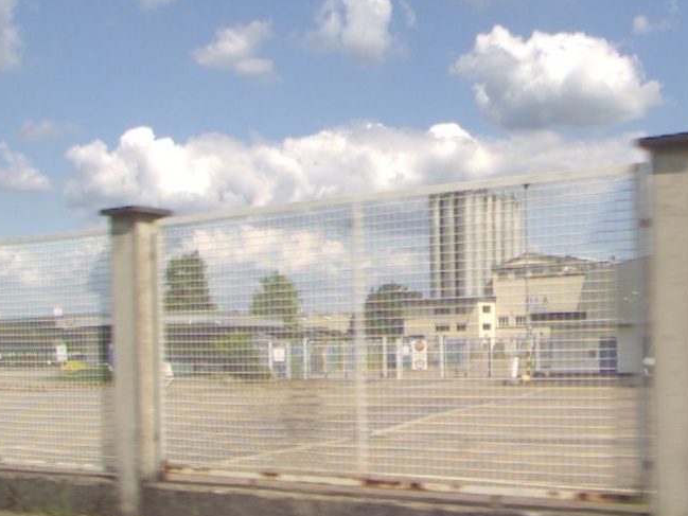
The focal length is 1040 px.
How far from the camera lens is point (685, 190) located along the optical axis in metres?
5.63

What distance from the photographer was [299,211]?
7451mm

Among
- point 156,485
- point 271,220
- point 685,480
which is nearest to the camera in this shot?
point 685,480

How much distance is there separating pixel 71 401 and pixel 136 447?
3.11 ft

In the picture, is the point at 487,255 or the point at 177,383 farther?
the point at 177,383

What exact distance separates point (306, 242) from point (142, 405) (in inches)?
77.7

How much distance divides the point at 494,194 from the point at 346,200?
113 centimetres

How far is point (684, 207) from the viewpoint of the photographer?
566cm

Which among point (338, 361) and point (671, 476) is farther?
point (338, 361)

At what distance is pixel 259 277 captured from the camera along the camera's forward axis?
7651 millimetres

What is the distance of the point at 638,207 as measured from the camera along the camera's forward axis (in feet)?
19.3

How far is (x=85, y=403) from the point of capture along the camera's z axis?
8.76m

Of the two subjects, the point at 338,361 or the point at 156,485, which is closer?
the point at 338,361

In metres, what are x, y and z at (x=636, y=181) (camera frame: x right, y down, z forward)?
(1.68, -0.42, 5.90)

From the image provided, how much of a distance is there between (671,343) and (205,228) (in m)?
3.68

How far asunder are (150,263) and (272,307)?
1311 mm

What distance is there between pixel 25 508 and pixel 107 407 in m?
1.21

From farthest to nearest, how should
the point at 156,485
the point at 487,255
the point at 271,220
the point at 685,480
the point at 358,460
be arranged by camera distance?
the point at 156,485 → the point at 271,220 → the point at 358,460 → the point at 487,255 → the point at 685,480

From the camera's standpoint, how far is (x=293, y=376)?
734cm

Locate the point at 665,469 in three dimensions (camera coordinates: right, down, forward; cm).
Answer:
(179, 112, 557)

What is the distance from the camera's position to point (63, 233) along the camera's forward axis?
901 centimetres

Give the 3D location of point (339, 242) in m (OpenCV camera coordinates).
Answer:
(-0.02, -0.10, 7.23)

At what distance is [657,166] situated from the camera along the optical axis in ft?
18.9
